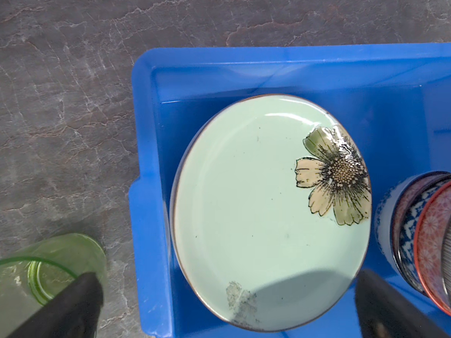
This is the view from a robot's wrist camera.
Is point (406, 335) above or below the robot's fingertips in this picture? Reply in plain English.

In the picture, point (406, 335) is below the robot's fingertips.

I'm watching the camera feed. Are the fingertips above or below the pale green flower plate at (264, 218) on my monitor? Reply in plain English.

The fingertips appear below the pale green flower plate at (264, 218) in the image.

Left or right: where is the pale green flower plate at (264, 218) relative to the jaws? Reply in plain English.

With respect to the fingers, the pale green flower plate at (264, 218) is located on the right.

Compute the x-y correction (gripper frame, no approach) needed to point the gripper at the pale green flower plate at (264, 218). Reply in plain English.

In gripper coordinates, pointing the fingers straight at the pale green flower plate at (264, 218) calls for a shift of 0.042 m right and 0.083 m down.

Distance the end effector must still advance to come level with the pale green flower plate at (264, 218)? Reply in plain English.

In the pointing direction, the distance still to close between the jaws and the pale green flower plate at (264, 218) is 0.126 m.

